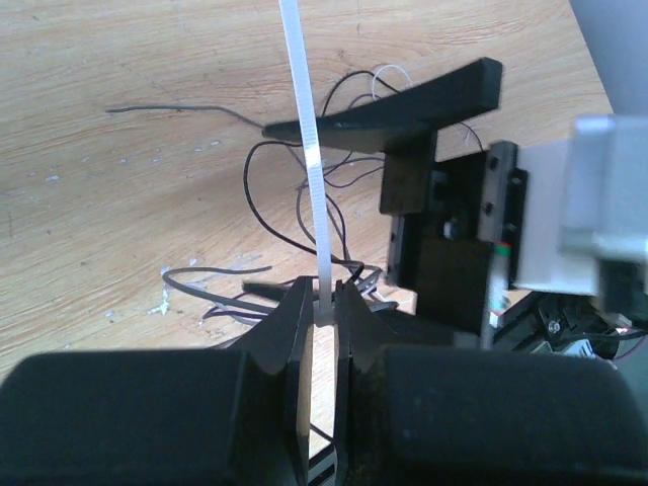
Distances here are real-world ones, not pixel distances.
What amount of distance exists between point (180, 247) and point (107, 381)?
32.5 cm

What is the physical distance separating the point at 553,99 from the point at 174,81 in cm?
52.0

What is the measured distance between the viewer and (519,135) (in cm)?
53.3

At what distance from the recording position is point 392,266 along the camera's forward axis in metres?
0.237

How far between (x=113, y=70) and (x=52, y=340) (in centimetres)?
22.6

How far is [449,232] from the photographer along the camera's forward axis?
0.667 ft

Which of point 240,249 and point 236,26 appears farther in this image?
point 236,26

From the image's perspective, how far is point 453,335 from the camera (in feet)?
0.535

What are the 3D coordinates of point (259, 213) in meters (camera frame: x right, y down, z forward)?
(-0.061, -0.029, 0.372)

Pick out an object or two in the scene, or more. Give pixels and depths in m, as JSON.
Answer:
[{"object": "counter", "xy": [123, 203], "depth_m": 0.325}]

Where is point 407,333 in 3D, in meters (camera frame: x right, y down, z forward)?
(0.035, 0.038, 0.167)

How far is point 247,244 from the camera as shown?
364 mm

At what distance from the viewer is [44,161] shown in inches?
12.04

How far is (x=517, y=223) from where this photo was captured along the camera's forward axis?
171mm

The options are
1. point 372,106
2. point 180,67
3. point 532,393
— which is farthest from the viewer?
point 180,67

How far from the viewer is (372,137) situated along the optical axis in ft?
0.692

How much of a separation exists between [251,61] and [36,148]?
0.664ft

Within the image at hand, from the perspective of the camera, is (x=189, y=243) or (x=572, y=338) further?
(x=572, y=338)
